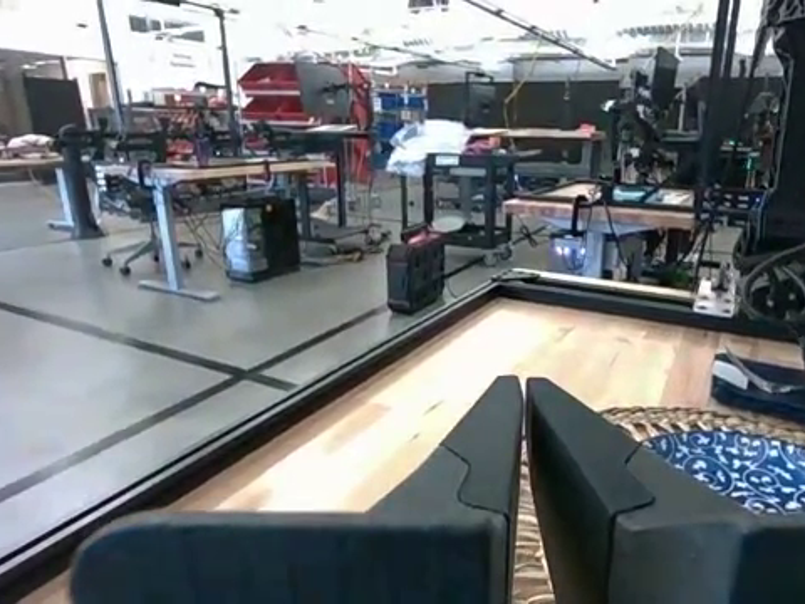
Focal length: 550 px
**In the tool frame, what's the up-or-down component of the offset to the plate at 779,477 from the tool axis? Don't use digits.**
Nineteen centimetres down.

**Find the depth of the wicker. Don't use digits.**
Forty-eight centimetres.

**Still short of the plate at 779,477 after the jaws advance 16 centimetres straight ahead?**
Yes.

